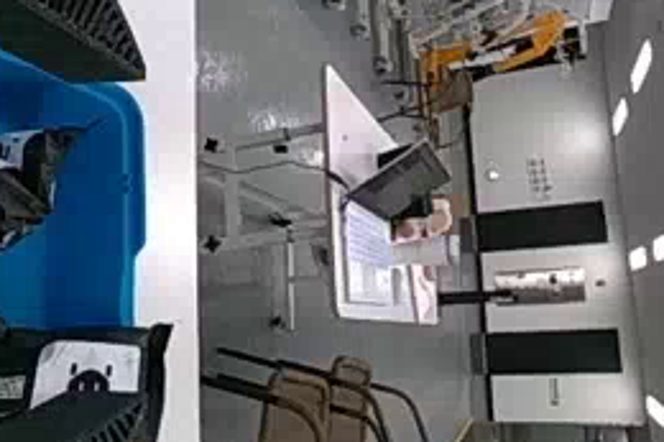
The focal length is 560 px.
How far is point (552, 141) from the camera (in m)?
8.08
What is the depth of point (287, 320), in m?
2.45
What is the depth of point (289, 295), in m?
2.44
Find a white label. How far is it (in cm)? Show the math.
Pixel: (83, 366)
Edges: (37, 375), (139, 375)
Apparent size = 139 - 37 = 102 px
Real size ≈ 6.3 cm
Distance = focal length · real size / apparent size = 560 · 6.3 / 102 = 34.6 cm
